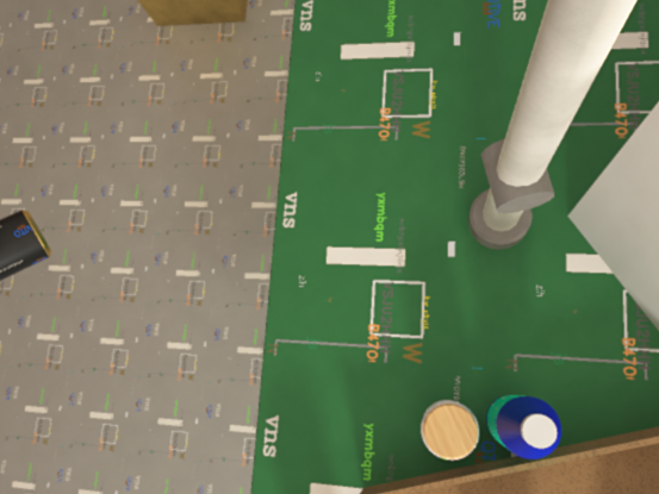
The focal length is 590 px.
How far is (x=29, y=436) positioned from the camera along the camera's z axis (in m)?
1.657

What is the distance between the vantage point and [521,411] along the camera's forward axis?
585 mm

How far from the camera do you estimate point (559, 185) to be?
79.1 centimetres

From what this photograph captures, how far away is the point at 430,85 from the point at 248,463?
111.9cm

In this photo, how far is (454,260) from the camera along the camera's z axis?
31.13 inches

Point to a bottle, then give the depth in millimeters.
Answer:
(524, 425), 550 millimeters

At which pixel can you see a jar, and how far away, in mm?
[449, 430], 650 mm

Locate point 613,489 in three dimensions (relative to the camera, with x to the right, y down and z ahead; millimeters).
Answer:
(334, 286, 694)

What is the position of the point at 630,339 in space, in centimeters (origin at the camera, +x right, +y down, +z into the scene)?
(37.2, 11.5, 73.2)

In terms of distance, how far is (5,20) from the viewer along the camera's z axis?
2.025 m

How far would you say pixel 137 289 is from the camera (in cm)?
170.8

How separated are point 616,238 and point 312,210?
0.390 meters

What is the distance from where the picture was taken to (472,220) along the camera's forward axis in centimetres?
76.5

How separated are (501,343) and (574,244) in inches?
6.34

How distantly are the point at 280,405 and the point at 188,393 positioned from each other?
35.78 inches

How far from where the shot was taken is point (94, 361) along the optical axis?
167.8cm
